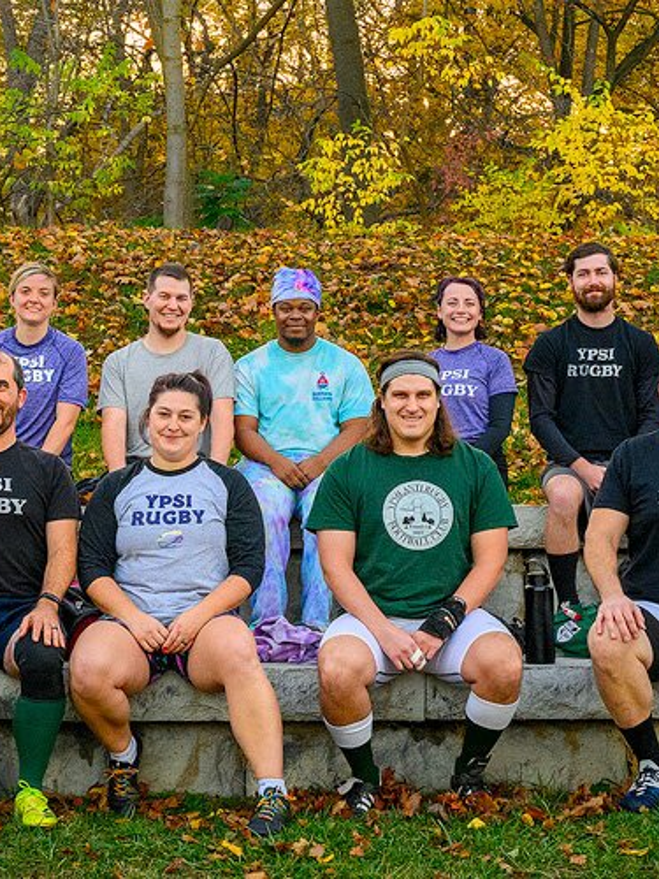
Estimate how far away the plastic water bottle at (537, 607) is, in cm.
632.0
